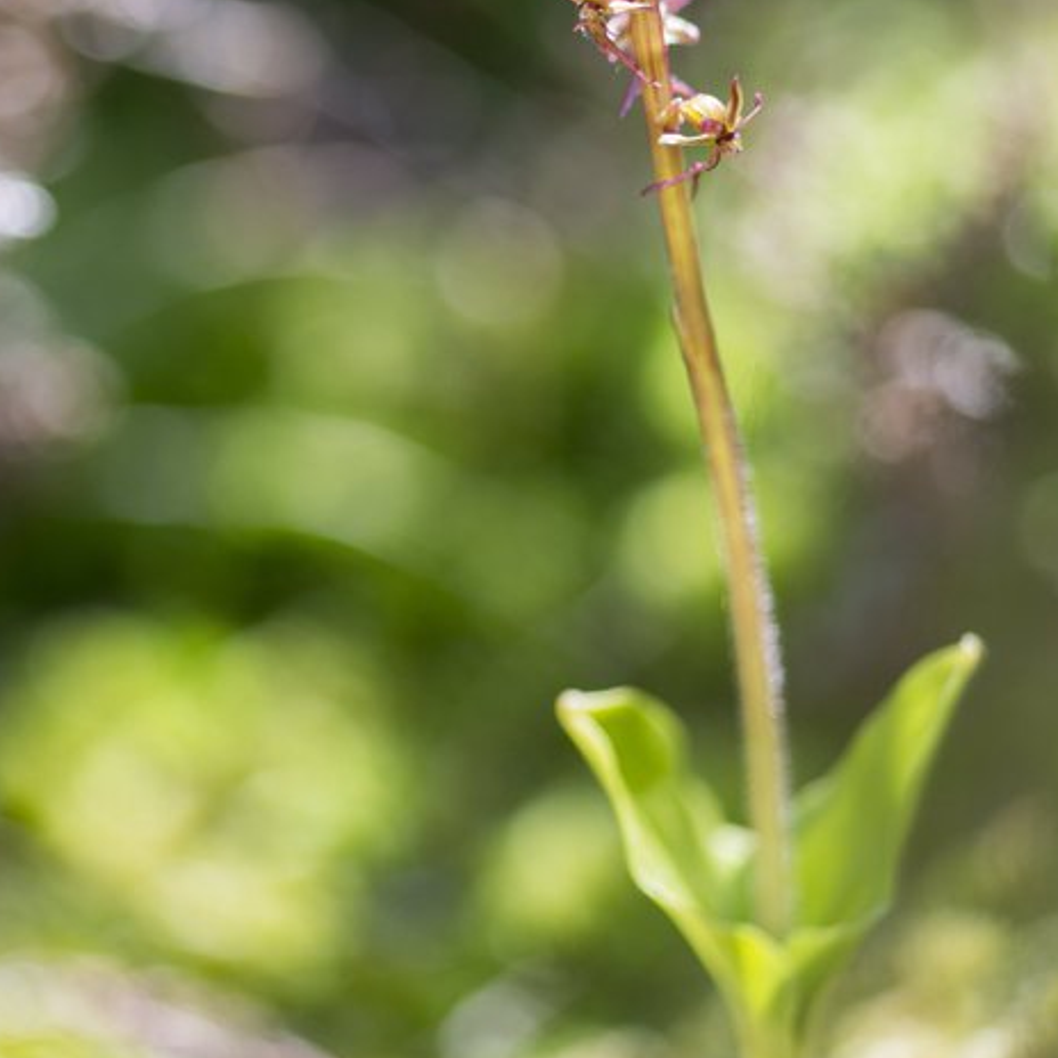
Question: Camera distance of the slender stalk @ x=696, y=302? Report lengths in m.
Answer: 0.193 m.

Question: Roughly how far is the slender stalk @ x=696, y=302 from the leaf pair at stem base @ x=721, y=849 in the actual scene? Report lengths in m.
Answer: 0.039 m.

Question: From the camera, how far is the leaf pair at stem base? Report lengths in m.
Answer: 0.210 m.

